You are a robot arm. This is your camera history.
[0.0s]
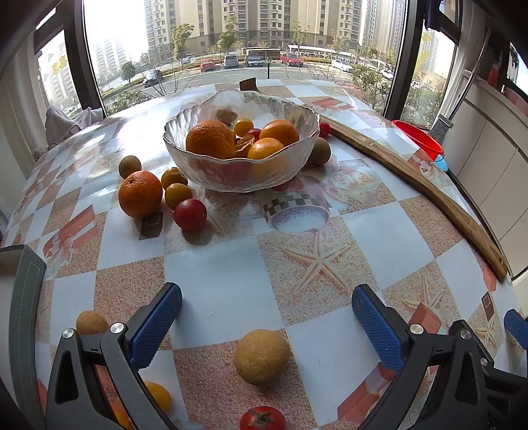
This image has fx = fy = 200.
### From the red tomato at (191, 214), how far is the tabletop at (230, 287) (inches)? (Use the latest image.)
2.1 inches

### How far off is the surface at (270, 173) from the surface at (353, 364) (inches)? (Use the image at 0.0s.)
5.0 inches

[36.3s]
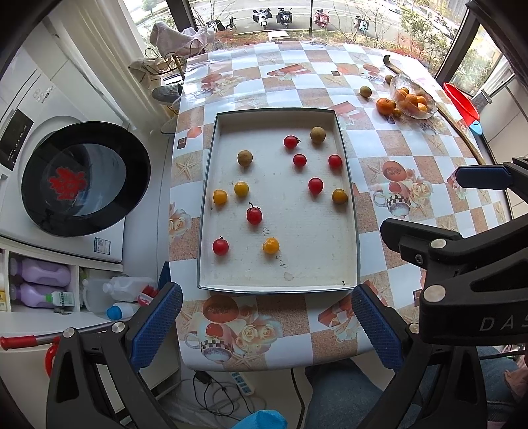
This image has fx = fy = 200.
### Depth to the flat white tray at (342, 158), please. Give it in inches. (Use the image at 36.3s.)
11.4 inches

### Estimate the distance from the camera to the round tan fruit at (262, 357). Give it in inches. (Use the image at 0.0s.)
3.0 inches

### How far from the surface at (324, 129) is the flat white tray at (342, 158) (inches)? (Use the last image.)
3.1 inches

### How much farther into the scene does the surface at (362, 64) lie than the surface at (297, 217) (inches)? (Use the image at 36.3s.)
3.6 inches

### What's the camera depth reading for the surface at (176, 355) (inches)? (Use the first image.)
3.5 inches

